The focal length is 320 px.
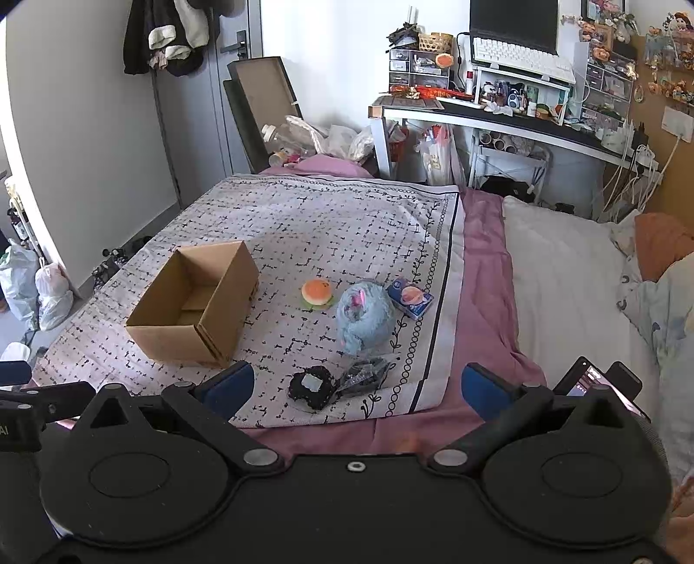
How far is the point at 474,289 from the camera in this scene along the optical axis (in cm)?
54.1

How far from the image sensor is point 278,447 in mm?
347

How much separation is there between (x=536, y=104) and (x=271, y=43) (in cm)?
113.4

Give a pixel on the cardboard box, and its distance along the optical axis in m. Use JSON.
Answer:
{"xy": [195, 303], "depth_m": 0.547}

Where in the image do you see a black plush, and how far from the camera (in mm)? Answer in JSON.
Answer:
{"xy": [312, 387], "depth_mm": 393}

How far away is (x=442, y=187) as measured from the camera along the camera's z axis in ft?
2.807

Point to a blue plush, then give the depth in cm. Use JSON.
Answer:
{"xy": [364, 314], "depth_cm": 44.4}

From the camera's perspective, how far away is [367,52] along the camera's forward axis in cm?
105.8

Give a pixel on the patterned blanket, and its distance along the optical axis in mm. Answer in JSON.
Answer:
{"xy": [303, 225], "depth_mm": 742}

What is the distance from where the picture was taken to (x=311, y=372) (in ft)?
1.368

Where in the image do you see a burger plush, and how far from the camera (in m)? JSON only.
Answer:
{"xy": [317, 293], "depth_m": 0.514}

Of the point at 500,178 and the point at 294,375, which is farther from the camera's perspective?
the point at 500,178

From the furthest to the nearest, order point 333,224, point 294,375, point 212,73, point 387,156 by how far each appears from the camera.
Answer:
point 212,73, point 387,156, point 333,224, point 294,375

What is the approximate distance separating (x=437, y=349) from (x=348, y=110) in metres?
1.169

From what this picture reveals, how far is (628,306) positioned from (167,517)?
75.4cm

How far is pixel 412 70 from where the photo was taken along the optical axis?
0.963 meters

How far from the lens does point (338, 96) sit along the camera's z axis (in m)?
1.223

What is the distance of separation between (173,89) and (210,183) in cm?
62.8

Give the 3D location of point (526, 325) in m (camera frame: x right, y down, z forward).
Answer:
(0.290, 0.067, 0.498)

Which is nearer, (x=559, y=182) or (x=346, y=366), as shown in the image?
(x=346, y=366)

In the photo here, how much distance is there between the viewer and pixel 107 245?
136.3 cm

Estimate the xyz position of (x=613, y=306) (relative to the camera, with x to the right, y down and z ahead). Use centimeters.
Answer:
(54.3, 4.2, 52.8)
